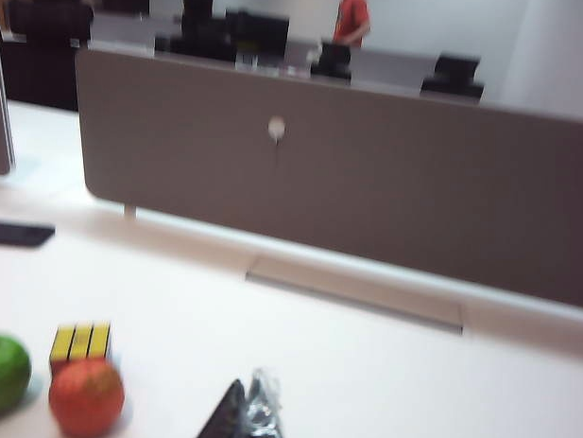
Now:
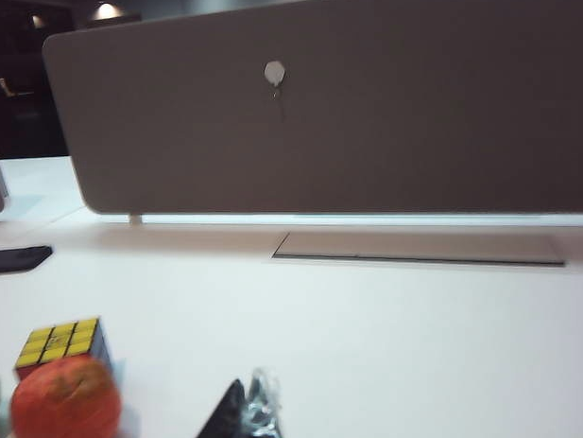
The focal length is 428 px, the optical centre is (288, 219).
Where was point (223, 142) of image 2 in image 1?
[220, 168]
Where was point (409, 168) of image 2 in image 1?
[368, 225]
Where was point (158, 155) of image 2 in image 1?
[161, 165]
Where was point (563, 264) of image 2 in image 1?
[462, 329]
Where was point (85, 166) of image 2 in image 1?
[93, 157]
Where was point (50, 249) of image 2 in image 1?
[53, 230]
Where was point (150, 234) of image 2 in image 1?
[143, 231]
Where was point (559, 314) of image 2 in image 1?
[444, 373]
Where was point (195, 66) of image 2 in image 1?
[208, 102]
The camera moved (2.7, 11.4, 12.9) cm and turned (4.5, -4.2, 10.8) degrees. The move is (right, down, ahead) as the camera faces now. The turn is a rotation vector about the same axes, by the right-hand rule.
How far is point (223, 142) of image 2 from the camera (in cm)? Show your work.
In image 1: (220, 168)
Lens distortion: small
Corrected for the turn = (220, 168) rotated by (-4.5, 4.2, -10.8) degrees = (247, 212)
Parallax in y = 212 - 142 = 70 px
Pixels from centre = 212 - 219 = -7 px
Depth = (focal length * move down - pixels from centre * move ahead) / parallax = (428 * 11.4 - (-7) * 12.9) / 70 = (4879.2 - (-90.3)) / 70 = 4969.5 / 70 = 71.0 cm
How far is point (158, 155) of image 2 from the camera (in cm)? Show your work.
In image 1: (161, 165)
Lens distortion: small
Corrected for the turn = (161, 165) rotated by (-4.5, 4.2, -10.8) degrees = (190, 221)
Parallax in y = 221 - 155 = 66 px
Pixels from centre = 221 - 219 = 2 px
Depth = (focal length * move down - pixels from centre * move ahead) / parallax = (428 * 11.4 - 2 * 12.9) / 66 = (4879.2 - 25.8) / 66 = 4853.4 / 66 = 73.5 cm
